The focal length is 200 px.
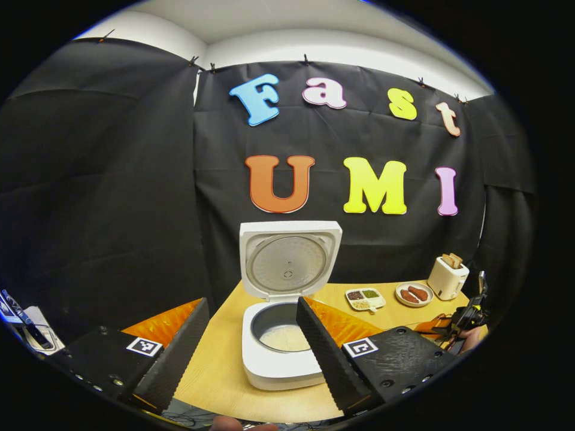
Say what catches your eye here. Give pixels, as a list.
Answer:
- boxy white rice cooker [276,366]

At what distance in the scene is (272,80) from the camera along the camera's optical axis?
732mm

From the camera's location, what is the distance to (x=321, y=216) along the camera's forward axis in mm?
859

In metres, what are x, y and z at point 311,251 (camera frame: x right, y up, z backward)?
(0.057, -0.092, -0.427)

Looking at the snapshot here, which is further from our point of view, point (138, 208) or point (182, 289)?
point (182, 289)

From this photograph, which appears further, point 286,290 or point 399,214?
point 399,214

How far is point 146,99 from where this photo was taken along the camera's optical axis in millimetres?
459

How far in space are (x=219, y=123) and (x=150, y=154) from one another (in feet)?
1.271

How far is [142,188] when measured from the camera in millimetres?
544

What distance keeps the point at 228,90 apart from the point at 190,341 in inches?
42.47

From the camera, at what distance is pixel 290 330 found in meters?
0.436

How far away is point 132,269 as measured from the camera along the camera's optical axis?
19.48 inches

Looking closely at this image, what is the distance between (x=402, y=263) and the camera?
86.2cm

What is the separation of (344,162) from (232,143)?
52.6cm

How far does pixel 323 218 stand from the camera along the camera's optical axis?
0.860 meters

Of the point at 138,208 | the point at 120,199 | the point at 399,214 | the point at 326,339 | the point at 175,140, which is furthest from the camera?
the point at 399,214

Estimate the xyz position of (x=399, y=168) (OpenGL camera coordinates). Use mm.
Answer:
(553, 254, -793)

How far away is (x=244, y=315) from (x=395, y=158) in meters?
0.944
